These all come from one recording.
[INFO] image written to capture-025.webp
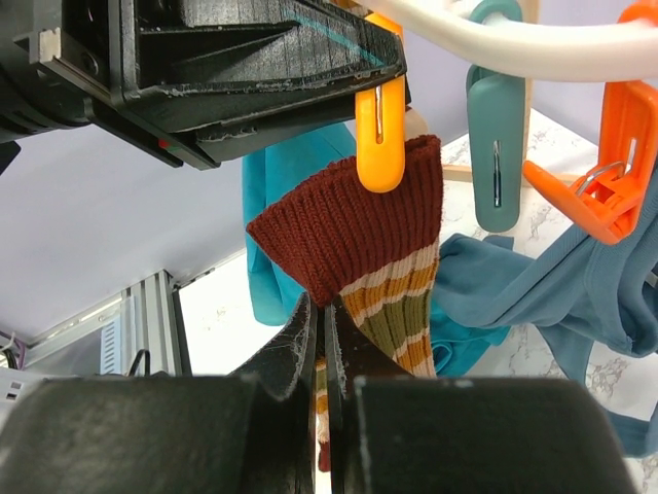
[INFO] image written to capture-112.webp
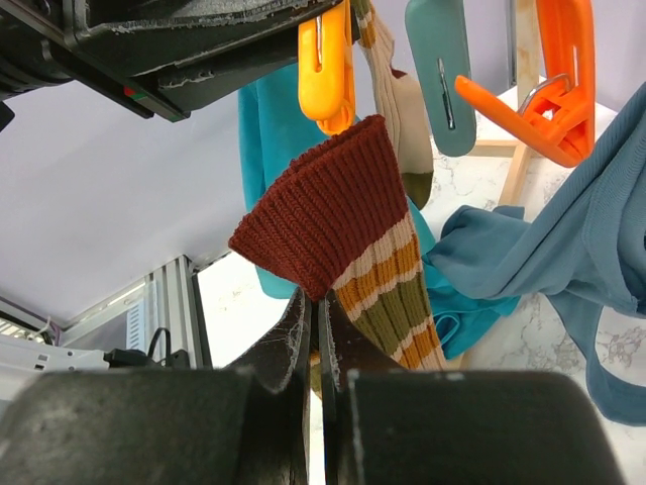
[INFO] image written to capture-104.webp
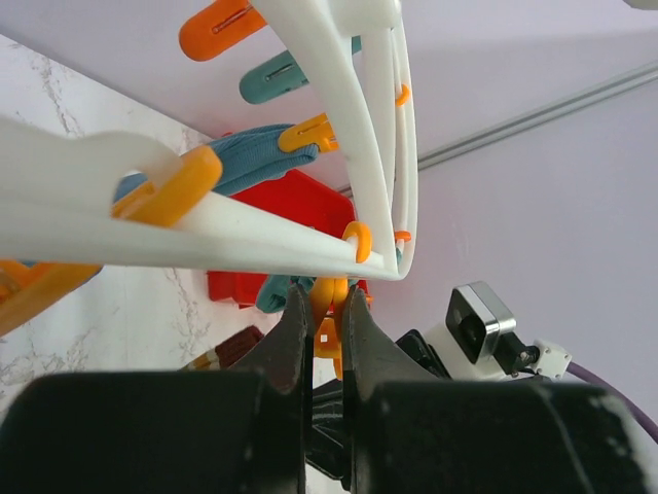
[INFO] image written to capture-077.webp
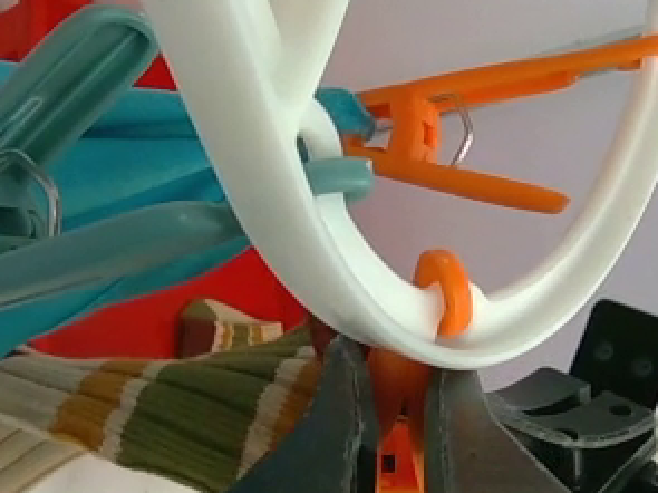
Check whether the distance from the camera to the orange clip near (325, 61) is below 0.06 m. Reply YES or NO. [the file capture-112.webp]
NO

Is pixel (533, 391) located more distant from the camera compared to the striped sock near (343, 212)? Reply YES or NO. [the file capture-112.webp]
NO

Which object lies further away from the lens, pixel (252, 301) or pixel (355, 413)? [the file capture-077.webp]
pixel (252, 301)

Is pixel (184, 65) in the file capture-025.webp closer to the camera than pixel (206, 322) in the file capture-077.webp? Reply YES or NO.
YES

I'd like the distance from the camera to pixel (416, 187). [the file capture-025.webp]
0.135 m

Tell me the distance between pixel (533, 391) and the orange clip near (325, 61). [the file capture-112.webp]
0.109 m

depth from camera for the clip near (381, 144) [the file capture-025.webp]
0.119 m

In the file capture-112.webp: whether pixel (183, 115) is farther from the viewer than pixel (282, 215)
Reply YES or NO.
YES

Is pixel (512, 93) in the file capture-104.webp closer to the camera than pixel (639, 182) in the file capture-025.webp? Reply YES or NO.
NO

